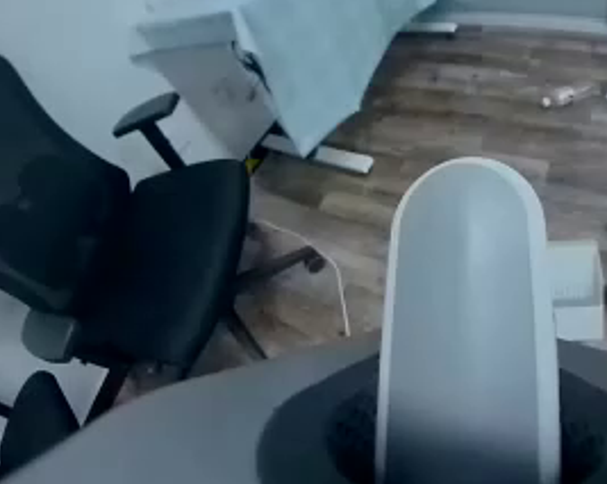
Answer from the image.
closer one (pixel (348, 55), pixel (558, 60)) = pixel (348, 55)
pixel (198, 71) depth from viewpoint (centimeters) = 123.7
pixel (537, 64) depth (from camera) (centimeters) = 109.2
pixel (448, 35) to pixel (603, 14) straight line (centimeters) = 79.9
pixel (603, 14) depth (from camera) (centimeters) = 90.7
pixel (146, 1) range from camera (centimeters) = 99.7
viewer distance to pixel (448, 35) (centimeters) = 140.7
